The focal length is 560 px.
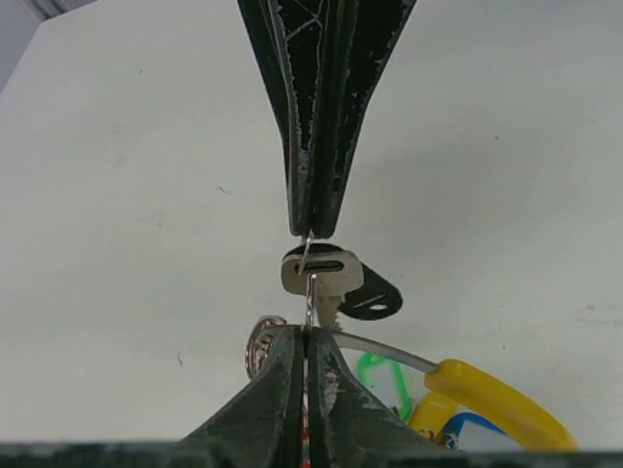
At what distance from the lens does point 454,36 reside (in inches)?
16.37

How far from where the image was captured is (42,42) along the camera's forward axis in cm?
74.0

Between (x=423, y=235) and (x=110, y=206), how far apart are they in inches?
10.99

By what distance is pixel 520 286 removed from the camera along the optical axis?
28.8cm

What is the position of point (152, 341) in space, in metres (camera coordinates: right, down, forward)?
(-0.107, 0.073, 0.374)

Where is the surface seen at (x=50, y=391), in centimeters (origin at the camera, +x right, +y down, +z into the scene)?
(-18.4, 11.1, 38.7)

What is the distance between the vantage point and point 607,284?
10.66 inches

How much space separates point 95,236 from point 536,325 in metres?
0.350

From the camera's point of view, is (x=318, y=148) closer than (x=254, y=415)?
No

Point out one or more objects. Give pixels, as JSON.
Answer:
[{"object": "black-headed key", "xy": [373, 301]}, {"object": "yellow grip", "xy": [493, 398]}]

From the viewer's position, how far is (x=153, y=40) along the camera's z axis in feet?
2.002

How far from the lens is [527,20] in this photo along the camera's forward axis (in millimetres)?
393

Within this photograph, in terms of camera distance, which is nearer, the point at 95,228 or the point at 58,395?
the point at 58,395

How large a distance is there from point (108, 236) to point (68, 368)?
0.113 m

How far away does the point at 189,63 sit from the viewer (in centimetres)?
55.2

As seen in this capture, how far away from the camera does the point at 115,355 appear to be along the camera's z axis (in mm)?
380

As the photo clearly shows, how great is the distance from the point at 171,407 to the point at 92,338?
0.099 metres

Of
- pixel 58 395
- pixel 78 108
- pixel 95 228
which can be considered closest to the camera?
pixel 58 395
